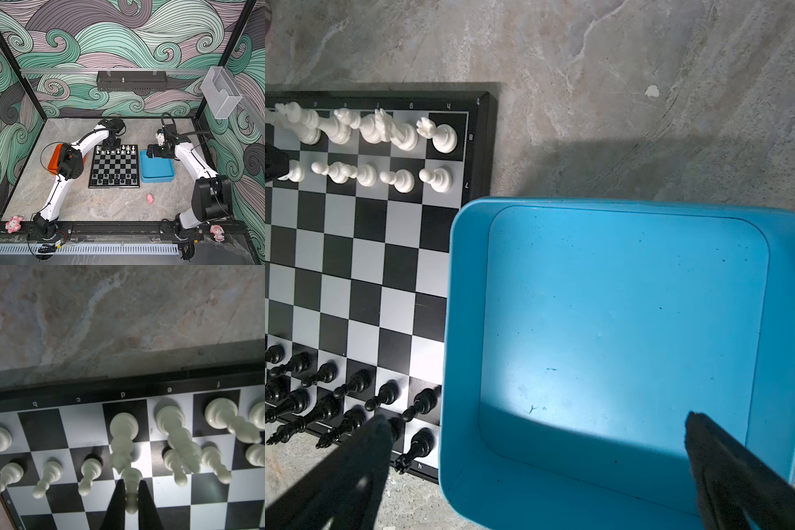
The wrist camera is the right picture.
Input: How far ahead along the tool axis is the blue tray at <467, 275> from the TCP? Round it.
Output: around 0.11 meters
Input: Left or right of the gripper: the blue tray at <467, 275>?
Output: left
